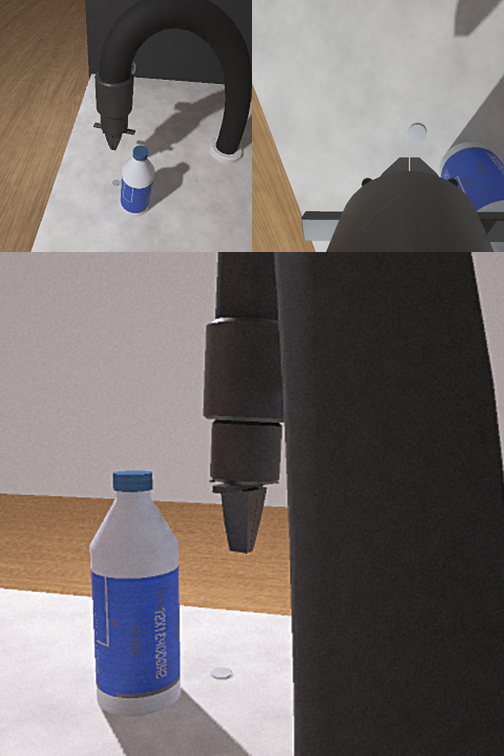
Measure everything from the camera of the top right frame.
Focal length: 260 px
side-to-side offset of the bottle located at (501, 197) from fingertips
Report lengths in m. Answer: 0.065 m right, more or less.
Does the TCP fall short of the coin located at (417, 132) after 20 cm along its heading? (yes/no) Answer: no
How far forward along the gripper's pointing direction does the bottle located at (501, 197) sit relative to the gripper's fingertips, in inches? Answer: 0.3 in along the approach axis.
